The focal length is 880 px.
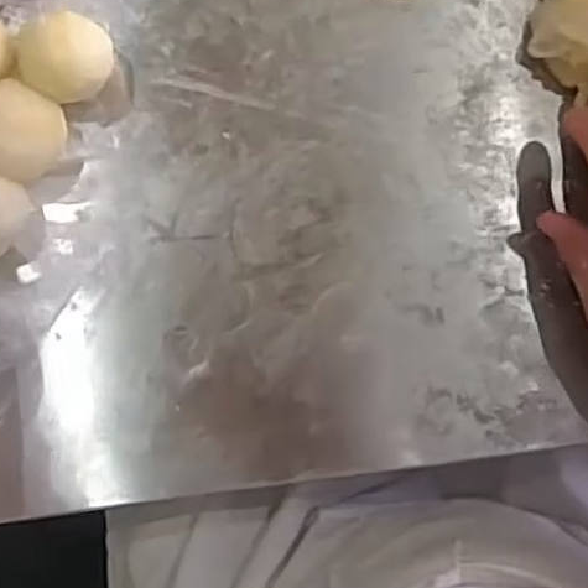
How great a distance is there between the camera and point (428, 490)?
609mm

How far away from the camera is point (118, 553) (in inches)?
23.29

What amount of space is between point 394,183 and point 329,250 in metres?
0.052

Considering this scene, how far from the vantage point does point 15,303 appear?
47.9 cm

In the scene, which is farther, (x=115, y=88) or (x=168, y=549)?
(x=168, y=549)

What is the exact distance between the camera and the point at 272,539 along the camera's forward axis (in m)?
0.550

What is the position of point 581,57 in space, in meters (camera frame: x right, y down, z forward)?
(0.153, -0.126, 0.467)

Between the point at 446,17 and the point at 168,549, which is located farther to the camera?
the point at 168,549

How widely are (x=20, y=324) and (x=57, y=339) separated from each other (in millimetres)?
21

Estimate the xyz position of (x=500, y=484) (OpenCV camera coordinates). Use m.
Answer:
(0.140, 0.129, 0.591)

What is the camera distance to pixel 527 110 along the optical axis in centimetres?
49.5

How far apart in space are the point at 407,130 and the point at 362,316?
0.108 meters

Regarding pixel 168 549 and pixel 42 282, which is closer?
pixel 42 282

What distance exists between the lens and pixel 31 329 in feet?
1.571

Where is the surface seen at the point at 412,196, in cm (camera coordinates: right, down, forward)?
(6.7, -5.5, 49.1)

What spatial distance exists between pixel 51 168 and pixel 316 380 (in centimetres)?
18.6

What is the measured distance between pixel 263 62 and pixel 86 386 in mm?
206

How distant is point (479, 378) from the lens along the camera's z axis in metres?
0.488

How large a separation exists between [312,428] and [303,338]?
5.0 centimetres

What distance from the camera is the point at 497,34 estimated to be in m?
0.501

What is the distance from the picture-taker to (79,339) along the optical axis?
48.2 centimetres
